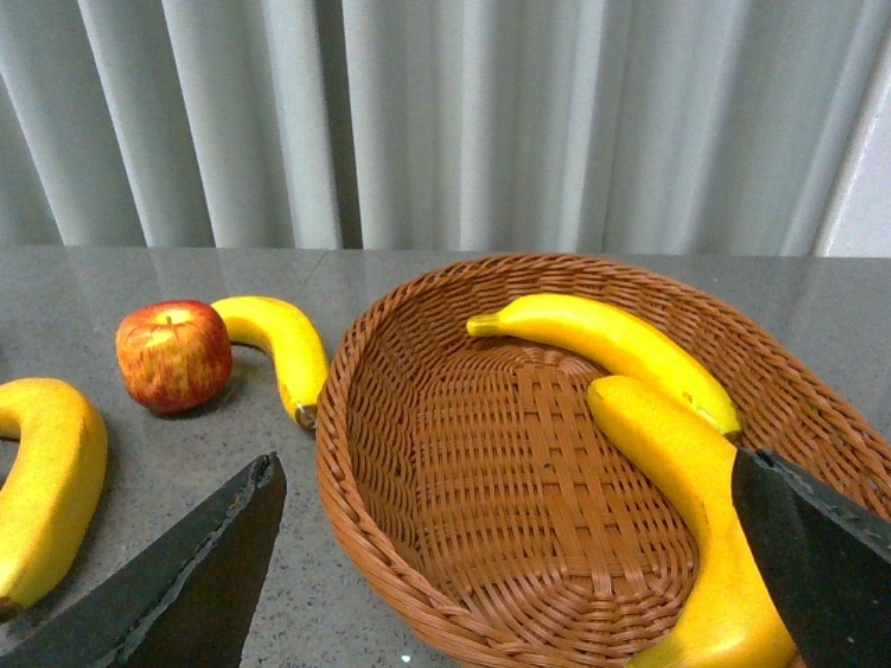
[request] Judging by the photo, is the basket near (481, 501) more to the left or more to the right than the banana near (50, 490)?
[reply] right
[request] Given the fingertips' 20 centimeters straight-line range, does the apple lie out of range? (yes/no)
[reply] yes
[request] If the robot picked up the basket near (481, 501) and carried it over to the apple, would it move up or down in the image?
[reply] up
[request] On screen, must the apple move down or up to reach the banana?
[reply] down
[request] Is 30 centimeters of forward travel enough to carry the fingertips beyond the point where they line up with the basket near (481, 501)? (yes/no)
[reply] yes
